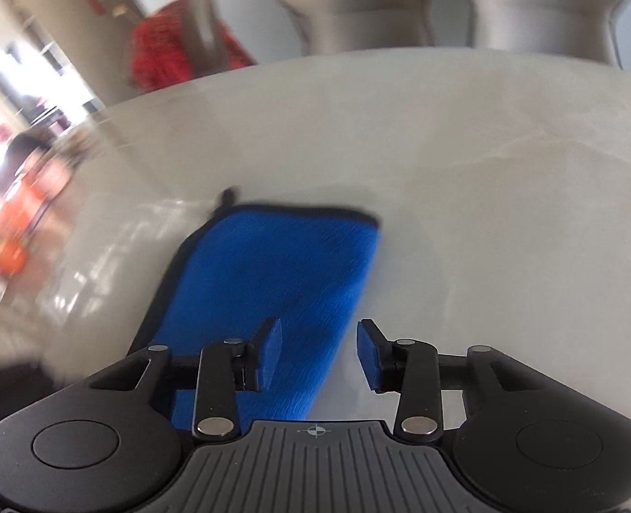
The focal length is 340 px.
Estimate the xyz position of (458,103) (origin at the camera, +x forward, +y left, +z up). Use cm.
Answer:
(27.8, -13.3, 14.2)

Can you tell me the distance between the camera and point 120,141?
54.8 centimetres

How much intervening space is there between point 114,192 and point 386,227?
0.40 m

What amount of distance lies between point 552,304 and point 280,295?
6.55 inches

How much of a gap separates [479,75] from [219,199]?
11.64 inches

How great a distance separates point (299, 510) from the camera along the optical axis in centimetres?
3.9

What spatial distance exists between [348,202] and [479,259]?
0.356 feet

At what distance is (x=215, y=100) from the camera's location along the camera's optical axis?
46.5cm

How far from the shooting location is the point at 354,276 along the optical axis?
0.20 metres

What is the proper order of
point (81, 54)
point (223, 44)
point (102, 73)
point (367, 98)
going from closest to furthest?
point (367, 98)
point (223, 44)
point (81, 54)
point (102, 73)

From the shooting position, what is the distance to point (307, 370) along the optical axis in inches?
7.15

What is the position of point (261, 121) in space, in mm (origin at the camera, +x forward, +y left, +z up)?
(375, 63, 156)

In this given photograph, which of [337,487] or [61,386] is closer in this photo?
[337,487]

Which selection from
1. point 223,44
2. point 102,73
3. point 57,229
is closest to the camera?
point 57,229

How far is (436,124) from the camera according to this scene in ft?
0.90

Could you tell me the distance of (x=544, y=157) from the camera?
8.47 inches

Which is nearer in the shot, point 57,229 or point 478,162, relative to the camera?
point 478,162

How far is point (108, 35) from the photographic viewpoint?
2.03m

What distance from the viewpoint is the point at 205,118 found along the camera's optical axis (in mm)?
443

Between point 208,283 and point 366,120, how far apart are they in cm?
20.7

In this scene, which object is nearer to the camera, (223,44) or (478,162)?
(478,162)

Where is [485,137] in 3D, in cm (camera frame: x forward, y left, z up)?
(24.6, -14.0, 9.7)

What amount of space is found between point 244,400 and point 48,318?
1.138ft
